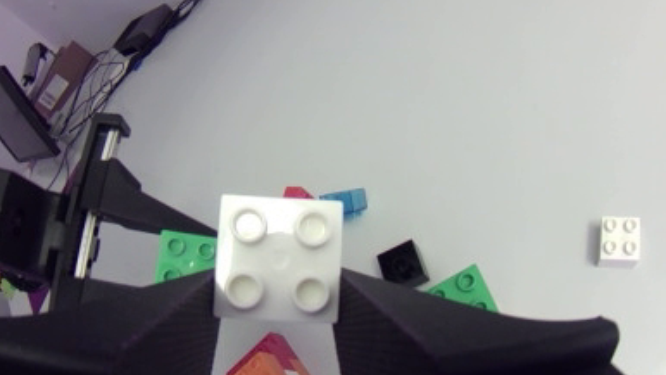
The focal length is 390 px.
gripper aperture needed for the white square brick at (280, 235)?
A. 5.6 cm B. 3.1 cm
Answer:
B
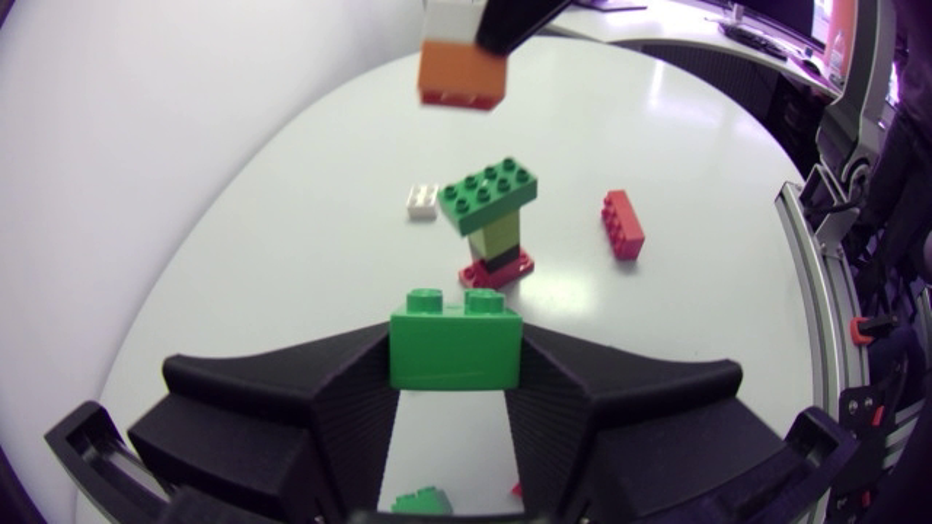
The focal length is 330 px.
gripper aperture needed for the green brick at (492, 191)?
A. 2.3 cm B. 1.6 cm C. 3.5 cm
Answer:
C
